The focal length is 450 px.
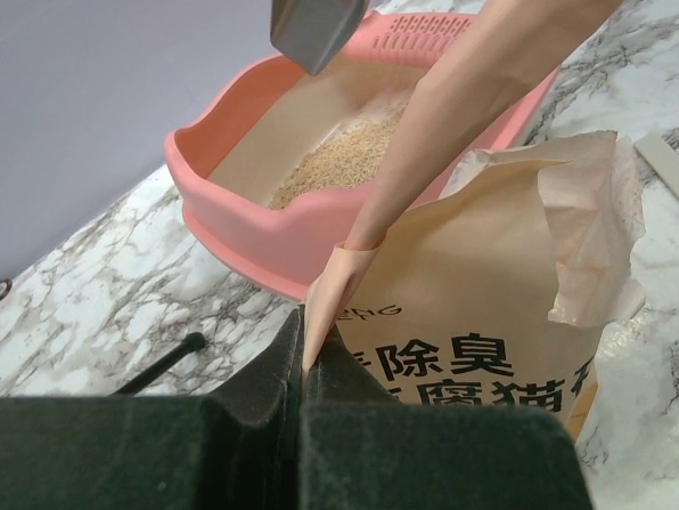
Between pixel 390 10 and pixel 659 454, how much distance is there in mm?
678

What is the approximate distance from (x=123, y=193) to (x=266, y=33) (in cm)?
32.5

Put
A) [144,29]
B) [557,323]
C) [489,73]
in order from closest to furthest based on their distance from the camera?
[489,73] < [557,323] < [144,29]

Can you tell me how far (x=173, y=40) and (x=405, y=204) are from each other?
63.2 cm

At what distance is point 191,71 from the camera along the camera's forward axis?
64.3 cm

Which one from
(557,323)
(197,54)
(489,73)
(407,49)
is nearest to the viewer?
(489,73)

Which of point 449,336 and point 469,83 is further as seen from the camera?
point 449,336

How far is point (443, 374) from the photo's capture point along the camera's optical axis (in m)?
0.173

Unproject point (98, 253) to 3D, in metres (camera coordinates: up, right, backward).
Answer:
(0.001, -0.339, -0.618)

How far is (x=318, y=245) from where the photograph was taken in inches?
12.30

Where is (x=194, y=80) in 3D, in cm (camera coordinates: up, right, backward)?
(25.5, -21.3, -65.2)

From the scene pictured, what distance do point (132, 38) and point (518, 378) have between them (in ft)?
2.051

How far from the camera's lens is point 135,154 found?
66.6 centimetres

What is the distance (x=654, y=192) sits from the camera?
0.391m

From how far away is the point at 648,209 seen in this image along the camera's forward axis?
0.384 metres

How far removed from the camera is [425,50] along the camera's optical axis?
47.6 cm

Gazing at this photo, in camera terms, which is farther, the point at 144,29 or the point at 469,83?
the point at 144,29

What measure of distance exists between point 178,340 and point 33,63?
1.269ft

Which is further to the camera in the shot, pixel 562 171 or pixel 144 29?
pixel 144 29

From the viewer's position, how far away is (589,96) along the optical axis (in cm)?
47.6

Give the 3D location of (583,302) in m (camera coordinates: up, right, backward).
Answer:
(-0.018, 0.090, -0.164)

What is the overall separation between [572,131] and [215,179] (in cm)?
37.7

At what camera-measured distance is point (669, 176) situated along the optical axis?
1.279 feet
